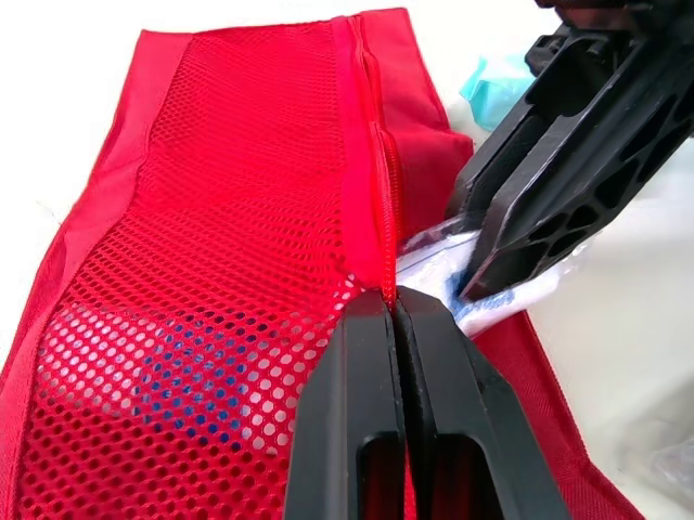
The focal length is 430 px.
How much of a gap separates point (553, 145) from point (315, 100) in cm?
13.9

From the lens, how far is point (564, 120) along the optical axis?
0.11 metres

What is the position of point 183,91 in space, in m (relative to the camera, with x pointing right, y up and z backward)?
(-0.089, 0.092, -0.229)

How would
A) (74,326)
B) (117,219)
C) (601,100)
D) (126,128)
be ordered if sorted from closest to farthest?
(601,100), (74,326), (117,219), (126,128)

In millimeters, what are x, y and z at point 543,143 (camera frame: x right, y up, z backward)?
(49, 30, -107)

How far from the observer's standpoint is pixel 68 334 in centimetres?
13.2

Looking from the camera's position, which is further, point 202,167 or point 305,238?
point 202,167

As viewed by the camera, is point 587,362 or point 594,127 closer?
point 594,127

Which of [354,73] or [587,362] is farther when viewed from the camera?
[354,73]

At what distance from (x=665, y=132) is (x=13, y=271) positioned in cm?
24.6

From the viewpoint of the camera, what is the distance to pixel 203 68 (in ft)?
0.79

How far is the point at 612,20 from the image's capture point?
104 millimetres

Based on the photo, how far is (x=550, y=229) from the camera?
107 millimetres

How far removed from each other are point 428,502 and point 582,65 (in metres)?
0.12

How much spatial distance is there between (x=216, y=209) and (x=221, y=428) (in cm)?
8.8

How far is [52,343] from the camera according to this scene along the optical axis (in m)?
0.13

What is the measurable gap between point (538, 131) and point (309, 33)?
187 millimetres

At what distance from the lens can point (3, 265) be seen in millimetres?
192

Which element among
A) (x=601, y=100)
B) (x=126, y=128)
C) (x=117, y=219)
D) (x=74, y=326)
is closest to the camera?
(x=601, y=100)

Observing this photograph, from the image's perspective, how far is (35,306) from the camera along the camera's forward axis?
6.08 inches

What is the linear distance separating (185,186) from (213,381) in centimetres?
9.9

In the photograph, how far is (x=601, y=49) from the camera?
112 mm

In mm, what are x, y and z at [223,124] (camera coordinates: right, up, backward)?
(-61, 67, -207)
